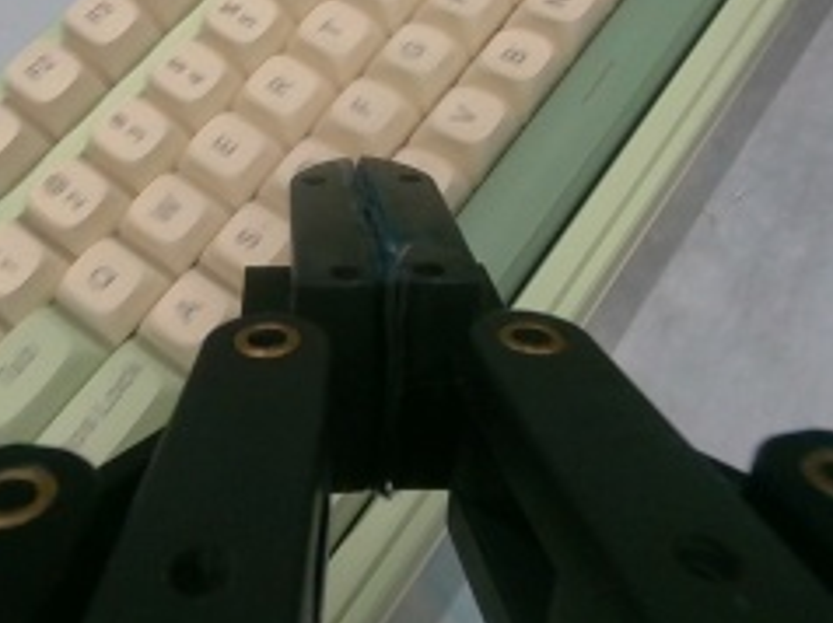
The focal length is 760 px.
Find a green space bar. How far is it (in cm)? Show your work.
Position in the image: (523, 204)
Edge pixels: (574, 68), (639, 115)
Apparent size = √((639 - 574)² + (115 - 68)²) = 80 px
True size ≈ 1.7 cm
Depth = focal length · true size / apparent size = 760 · 1.7 / 80 = 16.1 cm
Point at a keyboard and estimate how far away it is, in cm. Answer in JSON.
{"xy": [491, 19], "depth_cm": 17.0}
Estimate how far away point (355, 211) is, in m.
0.10
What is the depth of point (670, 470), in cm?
6.1
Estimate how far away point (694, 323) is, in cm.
15.9
